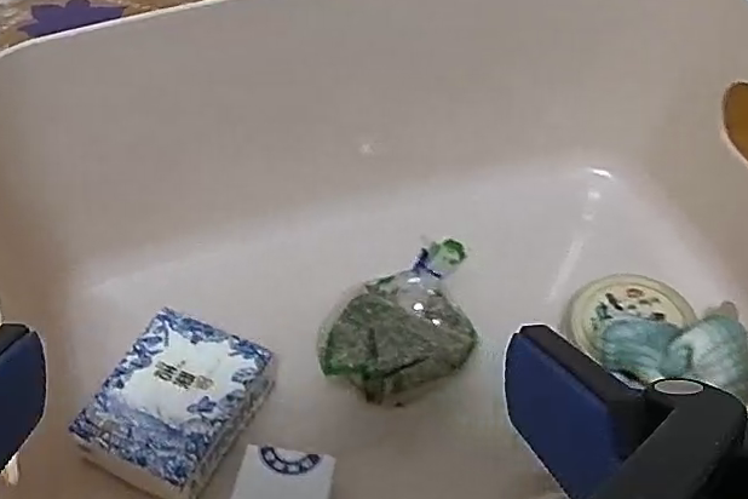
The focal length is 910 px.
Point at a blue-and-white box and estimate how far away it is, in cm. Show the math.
Position in the image: (172, 407)
Opposite edges: (116, 363), (234, 442)
Span in the image = √((234 − 116)² + (442 − 363)²) = 142 px
True span ≈ 5.1 cm
Distance = focal length × true span / span in the image = 910 × 5.1 / 142 = 32.7 cm
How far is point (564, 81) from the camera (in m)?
0.382
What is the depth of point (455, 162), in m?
0.393
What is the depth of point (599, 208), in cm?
39.3
